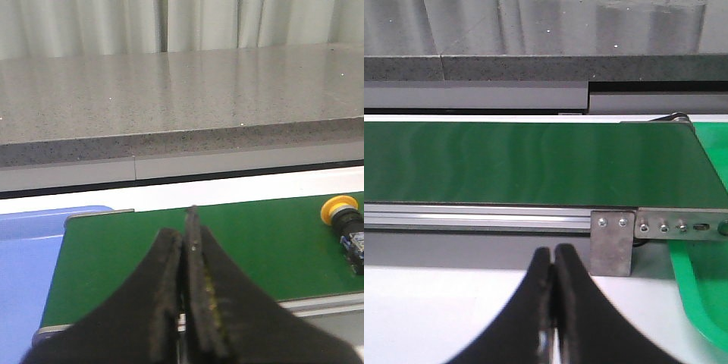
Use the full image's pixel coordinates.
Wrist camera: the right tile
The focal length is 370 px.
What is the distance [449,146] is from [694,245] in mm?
249

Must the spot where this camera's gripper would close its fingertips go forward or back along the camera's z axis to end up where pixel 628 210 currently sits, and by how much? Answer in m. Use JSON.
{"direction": "forward", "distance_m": 0.165}

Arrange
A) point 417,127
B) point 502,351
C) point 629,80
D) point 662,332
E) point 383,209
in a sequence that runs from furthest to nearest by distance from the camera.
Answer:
1. point 629,80
2. point 417,127
3. point 383,209
4. point 662,332
5. point 502,351

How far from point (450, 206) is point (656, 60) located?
0.378 meters

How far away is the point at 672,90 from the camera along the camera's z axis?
0.576 m

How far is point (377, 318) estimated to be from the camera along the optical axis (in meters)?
0.291

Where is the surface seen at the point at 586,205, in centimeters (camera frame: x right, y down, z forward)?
(3.1, 1.8, 28.6)

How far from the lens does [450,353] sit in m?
0.265

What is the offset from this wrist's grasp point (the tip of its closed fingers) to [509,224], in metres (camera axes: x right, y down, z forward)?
(-0.033, 0.004, 0.180)

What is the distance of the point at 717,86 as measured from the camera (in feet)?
1.868

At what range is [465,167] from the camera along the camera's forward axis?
33.9 cm

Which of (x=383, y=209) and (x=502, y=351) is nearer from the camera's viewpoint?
(x=502, y=351)

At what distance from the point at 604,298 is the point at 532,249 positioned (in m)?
0.269

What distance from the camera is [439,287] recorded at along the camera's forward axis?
31.5 cm

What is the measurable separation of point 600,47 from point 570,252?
507 mm

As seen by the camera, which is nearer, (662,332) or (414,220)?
(662,332)

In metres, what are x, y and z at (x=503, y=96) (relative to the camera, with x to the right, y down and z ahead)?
(-0.066, -0.136, 0.586)

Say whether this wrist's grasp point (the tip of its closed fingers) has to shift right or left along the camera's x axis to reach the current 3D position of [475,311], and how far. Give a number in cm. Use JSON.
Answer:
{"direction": "left", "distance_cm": 5.9}

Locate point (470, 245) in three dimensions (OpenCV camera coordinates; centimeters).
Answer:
(-7.1, 6.0, 35.6)

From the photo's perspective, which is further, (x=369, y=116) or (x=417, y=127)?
(x=369, y=116)

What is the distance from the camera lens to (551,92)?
578 mm

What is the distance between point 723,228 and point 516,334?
9.89 inches

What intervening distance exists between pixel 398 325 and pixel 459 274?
0.196 feet

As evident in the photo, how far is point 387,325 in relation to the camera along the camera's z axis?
0.285 m

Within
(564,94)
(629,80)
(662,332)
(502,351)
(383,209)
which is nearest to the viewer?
(502,351)

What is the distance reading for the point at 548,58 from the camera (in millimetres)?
535

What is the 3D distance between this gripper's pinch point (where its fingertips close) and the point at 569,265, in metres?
0.020
